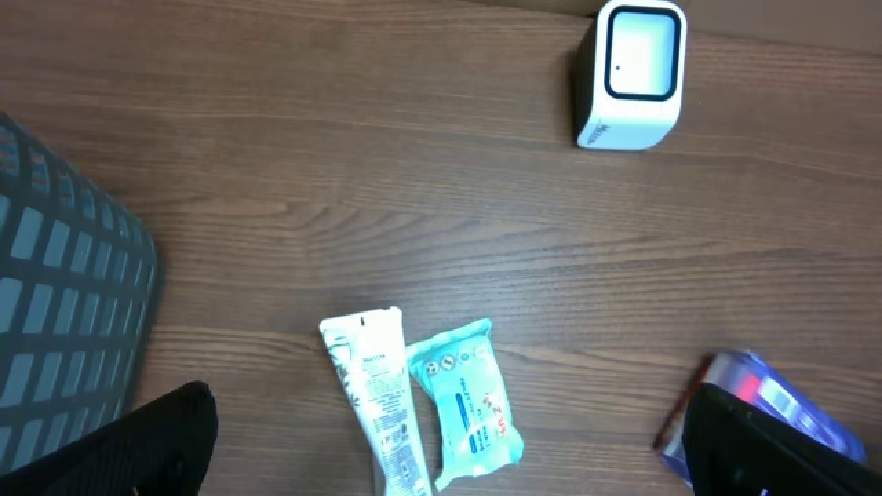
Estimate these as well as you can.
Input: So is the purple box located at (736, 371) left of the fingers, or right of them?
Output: right
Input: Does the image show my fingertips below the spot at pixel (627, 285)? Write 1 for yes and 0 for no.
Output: 1
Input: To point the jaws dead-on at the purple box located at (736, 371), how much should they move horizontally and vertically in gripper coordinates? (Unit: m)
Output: right 0.265 / down 0.204
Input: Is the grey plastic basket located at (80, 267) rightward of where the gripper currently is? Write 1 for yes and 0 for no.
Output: 0
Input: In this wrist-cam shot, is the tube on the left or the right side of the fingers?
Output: left
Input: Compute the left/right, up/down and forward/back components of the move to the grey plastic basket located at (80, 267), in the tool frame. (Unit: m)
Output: left 0.218 / down 0.055 / forward 0.163
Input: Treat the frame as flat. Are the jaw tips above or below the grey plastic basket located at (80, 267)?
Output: below
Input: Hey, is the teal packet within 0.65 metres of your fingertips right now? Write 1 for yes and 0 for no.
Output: 1
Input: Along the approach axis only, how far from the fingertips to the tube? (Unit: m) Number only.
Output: 0.241
